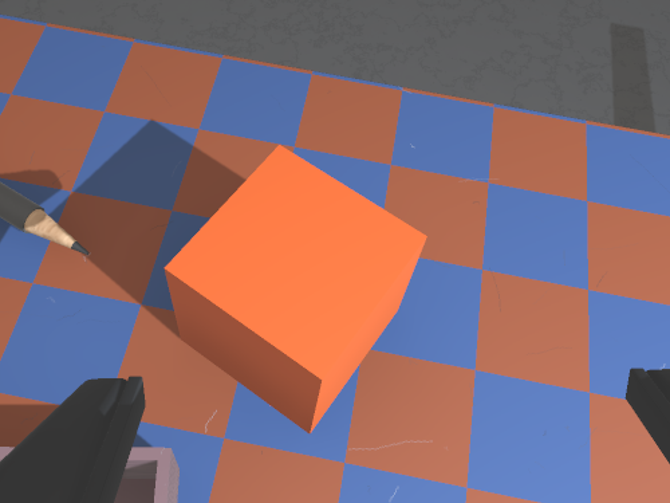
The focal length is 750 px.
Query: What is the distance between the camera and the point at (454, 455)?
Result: 23.0 centimetres
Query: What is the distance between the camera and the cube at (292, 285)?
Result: 19.6 centimetres
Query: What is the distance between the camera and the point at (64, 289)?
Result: 24.3 centimetres
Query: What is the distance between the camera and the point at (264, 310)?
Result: 19.2 centimetres
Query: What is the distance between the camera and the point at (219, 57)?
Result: 29.6 centimetres
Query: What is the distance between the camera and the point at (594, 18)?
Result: 132.0 centimetres
